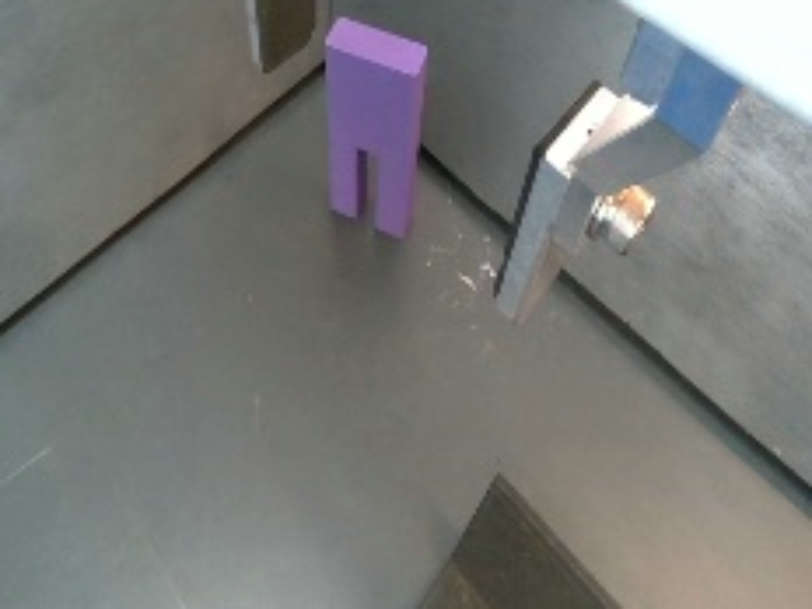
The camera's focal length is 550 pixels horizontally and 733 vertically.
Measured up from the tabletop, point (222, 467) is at 0 in.
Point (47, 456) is 0 in above the tabletop.
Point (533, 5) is 3 in above the tabletop.
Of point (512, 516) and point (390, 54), point (390, 54) is higher.
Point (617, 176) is 8 in above the tabletop.
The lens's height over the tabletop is 11 in.
